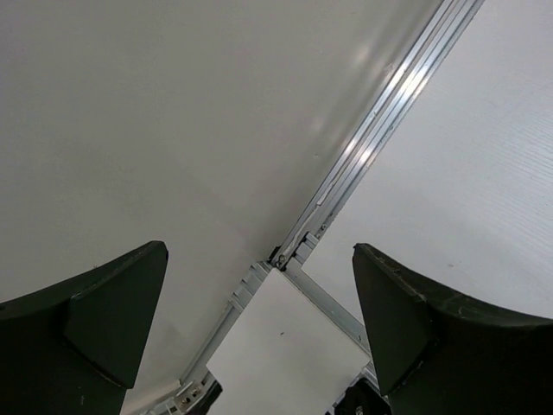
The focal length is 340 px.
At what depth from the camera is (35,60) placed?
0.661 feet

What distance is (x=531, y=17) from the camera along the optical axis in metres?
0.38

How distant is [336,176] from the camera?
51.9cm

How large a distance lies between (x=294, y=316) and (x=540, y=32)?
1.531 feet

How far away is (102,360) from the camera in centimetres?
9.6

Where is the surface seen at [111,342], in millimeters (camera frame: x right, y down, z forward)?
(-48, 40, 101)

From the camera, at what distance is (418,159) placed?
437 mm

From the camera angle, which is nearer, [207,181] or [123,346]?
[123,346]

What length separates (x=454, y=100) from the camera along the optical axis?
1.378ft

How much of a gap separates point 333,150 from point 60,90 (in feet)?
1.23

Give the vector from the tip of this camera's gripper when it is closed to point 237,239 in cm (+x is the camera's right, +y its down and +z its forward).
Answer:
(-4.0, 2.2, 32.3)

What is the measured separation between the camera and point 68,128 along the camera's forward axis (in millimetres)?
236

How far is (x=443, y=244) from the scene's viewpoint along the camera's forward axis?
41.5 cm

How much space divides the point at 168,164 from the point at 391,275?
0.831 ft

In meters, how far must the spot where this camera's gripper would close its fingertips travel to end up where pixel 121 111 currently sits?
0.18

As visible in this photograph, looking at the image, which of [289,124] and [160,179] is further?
[289,124]

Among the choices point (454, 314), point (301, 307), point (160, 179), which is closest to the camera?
point (454, 314)

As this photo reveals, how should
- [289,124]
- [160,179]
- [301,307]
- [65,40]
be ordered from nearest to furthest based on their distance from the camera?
[65,40] < [160,179] < [289,124] < [301,307]

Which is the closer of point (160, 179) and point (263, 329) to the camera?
point (160, 179)

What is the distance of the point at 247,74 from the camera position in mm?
309

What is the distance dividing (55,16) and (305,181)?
36.8cm

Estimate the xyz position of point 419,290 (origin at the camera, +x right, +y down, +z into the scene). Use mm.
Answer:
(39, 21, 89)

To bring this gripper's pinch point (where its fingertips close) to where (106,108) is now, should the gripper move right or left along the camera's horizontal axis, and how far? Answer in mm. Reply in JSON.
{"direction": "left", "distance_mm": 114}

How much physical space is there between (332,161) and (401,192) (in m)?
0.12

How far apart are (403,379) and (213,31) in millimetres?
262

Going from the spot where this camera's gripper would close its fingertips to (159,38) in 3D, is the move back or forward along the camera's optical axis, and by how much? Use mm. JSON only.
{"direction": "forward", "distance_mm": 87}

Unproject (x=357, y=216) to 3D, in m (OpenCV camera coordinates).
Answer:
(0.122, 0.008, 0.475)
